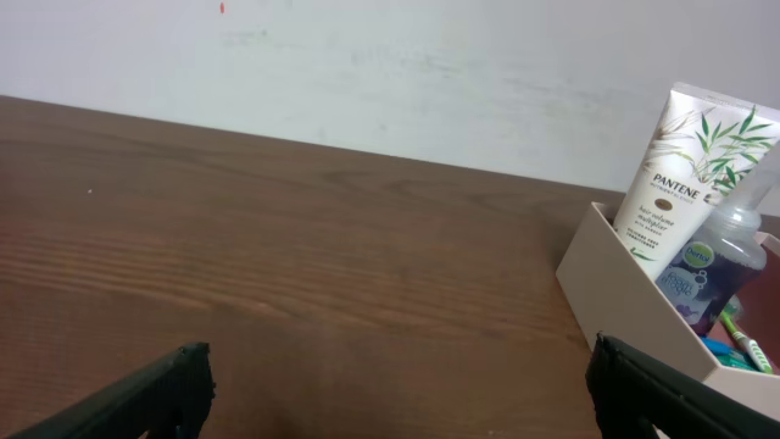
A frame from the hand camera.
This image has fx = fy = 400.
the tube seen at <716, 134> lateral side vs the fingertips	right
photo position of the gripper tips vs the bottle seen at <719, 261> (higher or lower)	lower
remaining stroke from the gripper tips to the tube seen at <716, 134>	0.21 m
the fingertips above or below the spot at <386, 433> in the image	above
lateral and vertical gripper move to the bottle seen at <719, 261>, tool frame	right by 0.28 m, down by 0.11 m
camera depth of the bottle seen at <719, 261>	0.33 m
